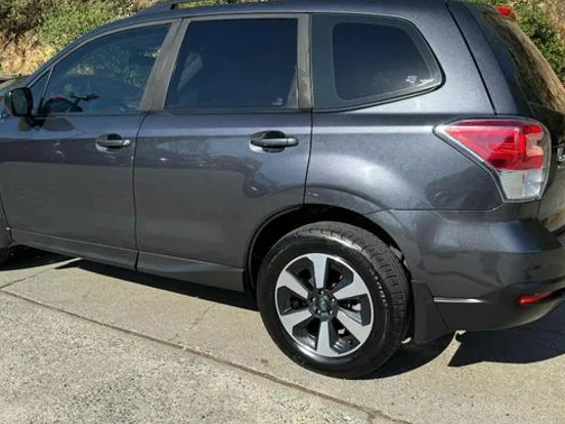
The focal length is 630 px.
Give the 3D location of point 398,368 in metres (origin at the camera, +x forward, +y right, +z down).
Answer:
(3.39, 0.61, 0.82)

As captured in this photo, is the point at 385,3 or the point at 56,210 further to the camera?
the point at 56,210

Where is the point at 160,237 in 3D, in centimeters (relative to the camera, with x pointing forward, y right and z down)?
(363, -70, 14)

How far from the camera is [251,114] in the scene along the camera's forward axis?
3.30m

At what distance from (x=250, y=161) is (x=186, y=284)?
1.60m

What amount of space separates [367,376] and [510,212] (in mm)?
1110

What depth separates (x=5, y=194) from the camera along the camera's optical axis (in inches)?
169

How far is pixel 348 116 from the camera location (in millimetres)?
3060

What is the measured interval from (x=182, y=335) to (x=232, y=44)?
170 centimetres

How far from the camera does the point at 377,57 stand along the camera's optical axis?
121 inches

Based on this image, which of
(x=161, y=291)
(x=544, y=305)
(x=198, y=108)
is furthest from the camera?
(x=161, y=291)

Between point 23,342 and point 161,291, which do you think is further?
point 161,291

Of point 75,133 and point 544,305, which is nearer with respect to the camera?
point 544,305

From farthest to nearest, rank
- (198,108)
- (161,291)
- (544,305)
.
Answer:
1. (161,291)
2. (198,108)
3. (544,305)

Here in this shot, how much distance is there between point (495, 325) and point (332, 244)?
83 cm

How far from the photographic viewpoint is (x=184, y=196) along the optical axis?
3.47 meters

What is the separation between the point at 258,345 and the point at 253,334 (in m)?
0.15

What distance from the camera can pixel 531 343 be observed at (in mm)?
3725

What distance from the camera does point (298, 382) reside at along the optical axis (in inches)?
127

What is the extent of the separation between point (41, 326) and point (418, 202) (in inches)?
93.4

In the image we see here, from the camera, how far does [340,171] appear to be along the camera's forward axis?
3014 mm

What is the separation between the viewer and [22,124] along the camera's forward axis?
4.15 m

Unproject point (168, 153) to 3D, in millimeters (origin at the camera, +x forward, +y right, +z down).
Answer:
(3486, -632, -326)
